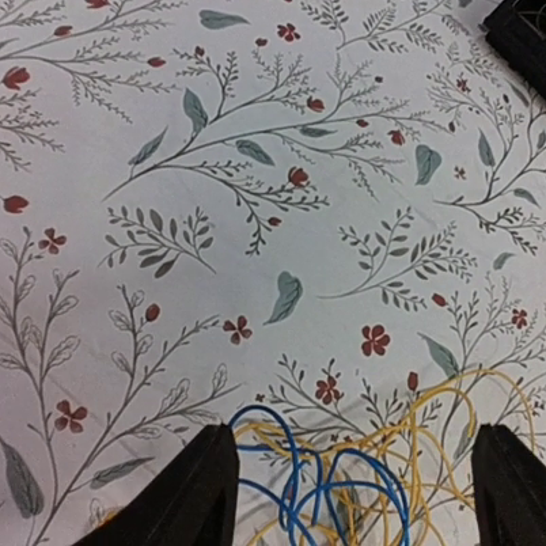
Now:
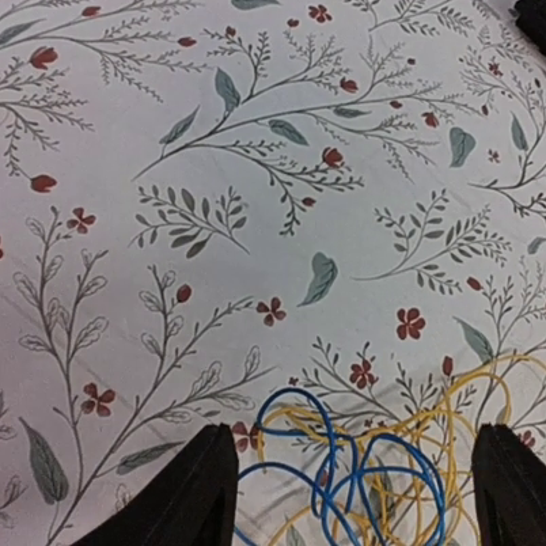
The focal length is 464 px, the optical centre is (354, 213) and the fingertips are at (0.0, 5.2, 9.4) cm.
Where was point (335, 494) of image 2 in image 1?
[301, 507]
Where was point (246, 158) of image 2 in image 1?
[213, 178]
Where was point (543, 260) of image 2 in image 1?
[510, 275]
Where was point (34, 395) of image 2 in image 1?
[9, 412]
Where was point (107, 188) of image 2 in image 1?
[78, 208]
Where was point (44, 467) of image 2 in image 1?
[20, 482]
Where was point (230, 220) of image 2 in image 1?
[197, 240]
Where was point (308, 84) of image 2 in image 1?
[275, 104]
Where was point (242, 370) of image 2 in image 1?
[210, 387]
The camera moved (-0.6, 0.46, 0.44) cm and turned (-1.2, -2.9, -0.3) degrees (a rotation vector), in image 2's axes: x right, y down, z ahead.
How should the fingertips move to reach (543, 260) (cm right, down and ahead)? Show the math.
In image 1: (510, 275)
Lens distortion: too large to triangulate
Depth by eye ≈ 27.5 cm
Right of the camera ≈ 12.0 cm
Down from the camera ≈ 2.9 cm
From the fingertips = (right, down, depth) - fingertips = (12.0, 2.9, 27.5) - (0.0, 5.2, 9.4) = (12.0, -2.3, 18.1) cm
Is that point where the fingertips would close? no
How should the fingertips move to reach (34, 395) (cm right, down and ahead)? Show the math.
In image 1: (9, 412)
Lens distortion: too large to triangulate
Depth by eye ≈ 14.1 cm
Right of the camera ≈ -12.4 cm
Down from the camera ≈ 7.1 cm
From the fingertips = (right, down, depth) - fingertips = (-12.4, 7.1, 14.1) - (0.0, 5.2, 9.4) = (-12.4, 1.9, 4.7) cm
Is that point where the fingertips would close? no
